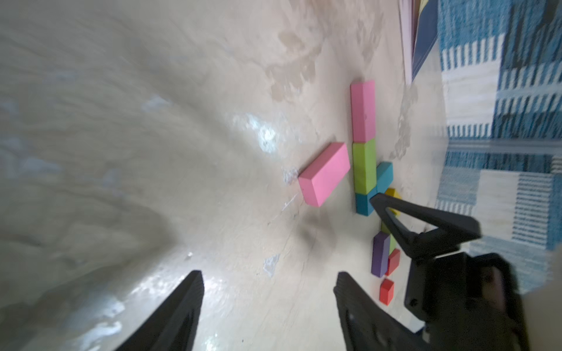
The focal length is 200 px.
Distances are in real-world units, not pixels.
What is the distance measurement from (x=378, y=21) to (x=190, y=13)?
0.23 metres

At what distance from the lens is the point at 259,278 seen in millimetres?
149

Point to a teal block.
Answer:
(364, 203)

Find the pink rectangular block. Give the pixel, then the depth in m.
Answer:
(325, 175), 0.168 m

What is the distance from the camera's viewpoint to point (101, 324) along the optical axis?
8.8 centimetres

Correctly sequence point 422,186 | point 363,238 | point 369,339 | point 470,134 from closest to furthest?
point 369,339 < point 363,238 < point 422,186 < point 470,134

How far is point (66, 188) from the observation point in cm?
7.6

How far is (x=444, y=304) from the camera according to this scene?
0.501 ft

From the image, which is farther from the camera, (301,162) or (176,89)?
(301,162)

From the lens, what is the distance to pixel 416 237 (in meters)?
0.19

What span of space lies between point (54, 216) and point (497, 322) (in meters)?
0.24

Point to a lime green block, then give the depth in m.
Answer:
(364, 166), 0.222 m

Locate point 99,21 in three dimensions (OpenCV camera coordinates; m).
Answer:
(-0.068, -0.055, 0.077)

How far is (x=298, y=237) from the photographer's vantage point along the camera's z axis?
17.4 centimetres

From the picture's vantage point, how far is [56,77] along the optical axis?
7.1 cm

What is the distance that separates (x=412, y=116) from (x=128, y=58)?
42.5cm

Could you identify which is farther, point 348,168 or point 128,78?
point 348,168

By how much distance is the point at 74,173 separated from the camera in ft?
0.25

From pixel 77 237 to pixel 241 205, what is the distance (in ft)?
0.25

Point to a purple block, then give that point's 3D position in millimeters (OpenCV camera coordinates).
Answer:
(380, 255), at (164, 120, 296)

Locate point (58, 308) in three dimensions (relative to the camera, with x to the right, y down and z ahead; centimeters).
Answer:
(-8.5, 5.2, 7.8)
